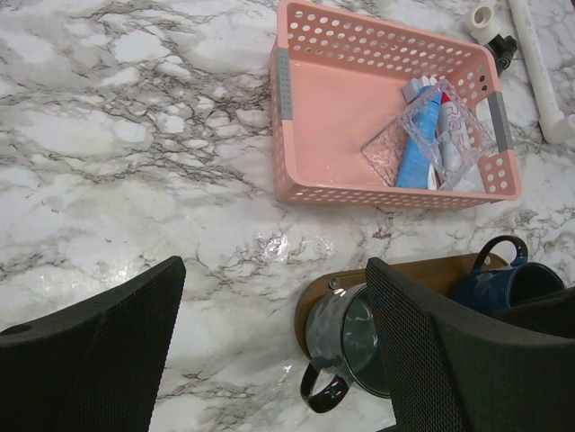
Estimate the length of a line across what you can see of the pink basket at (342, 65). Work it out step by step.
Real size ~ 21.3 cm
Edges: (392, 205), (399, 25)
Size in pixels = sqrt((399 - 392)**2 + (205 - 25)**2) = 180 px
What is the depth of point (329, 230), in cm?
41.2
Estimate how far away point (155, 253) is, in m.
0.344
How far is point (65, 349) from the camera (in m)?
0.070
